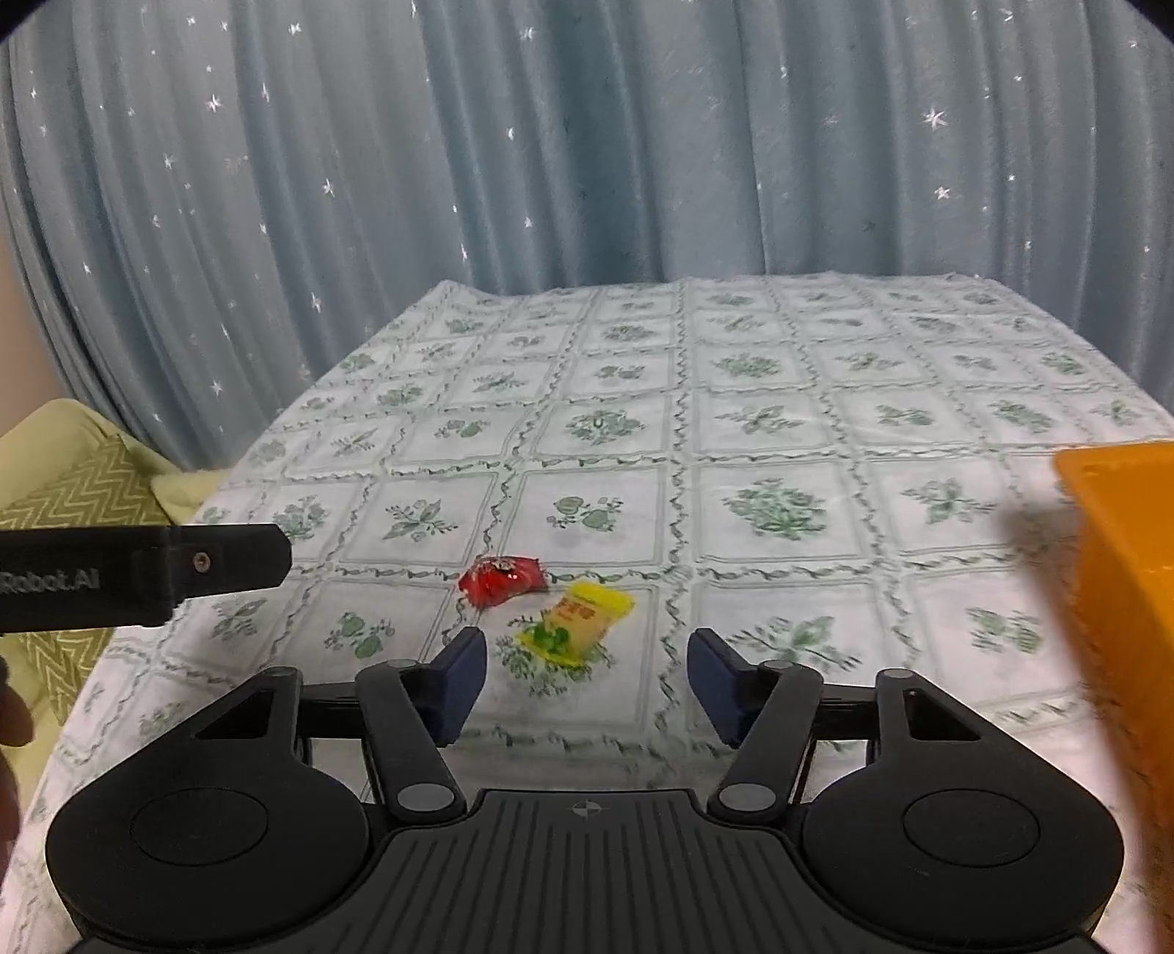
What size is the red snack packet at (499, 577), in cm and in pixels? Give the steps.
Real size ≈ 3.9 cm
Endpoints: (461, 590), (538, 564)
Size in pixels = √((538 − 461)² + (590 − 564)²) = 81 px
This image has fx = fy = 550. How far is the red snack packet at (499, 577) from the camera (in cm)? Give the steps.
Distance = focal length × real size / size in pixels = 550 × 3.9 / 81 = 26.5 cm
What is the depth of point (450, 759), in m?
0.191
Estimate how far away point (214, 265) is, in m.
0.727
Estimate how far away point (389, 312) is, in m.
0.751
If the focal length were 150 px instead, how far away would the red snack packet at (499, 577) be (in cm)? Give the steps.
Distance = focal length × real size / size in pixels = 150 × 3.9 / 81 = 7.2 cm
